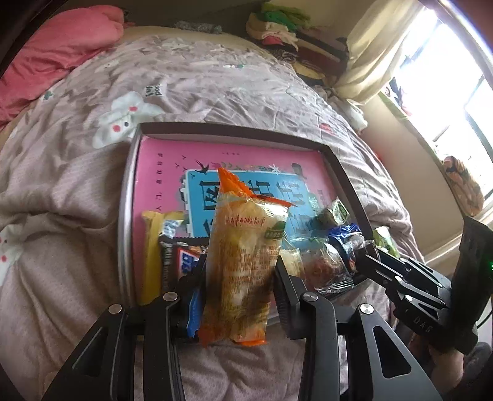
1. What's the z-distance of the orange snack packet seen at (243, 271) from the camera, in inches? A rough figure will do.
3 inches.
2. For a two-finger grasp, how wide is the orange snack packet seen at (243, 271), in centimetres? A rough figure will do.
3 centimetres.
